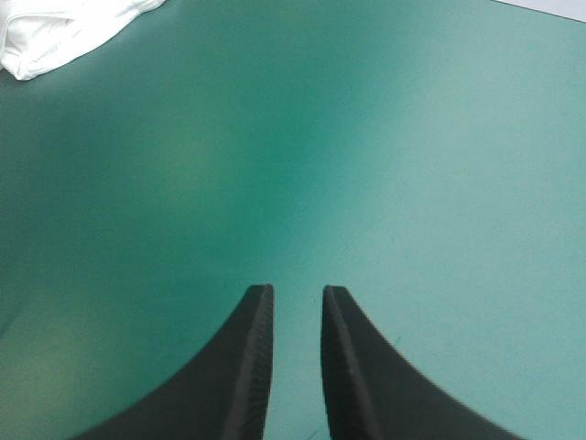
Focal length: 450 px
Weighing the surface at <79, 390> against the surface at <341, 28> for camera distance, the nearer is the surface at <79, 390>.
The range from the camera to the surface at <232, 210> is 38.8 cm.
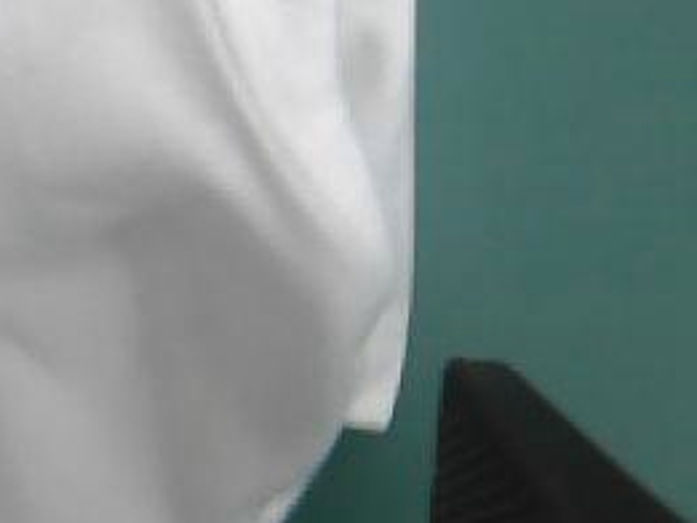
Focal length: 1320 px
The range from the camera to the surface at <417, 425> is 24.4 cm.
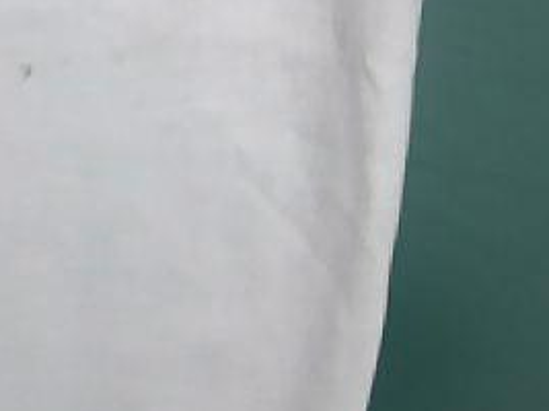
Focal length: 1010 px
The range from the camera to the surface at <163, 220> is 23.1 cm.
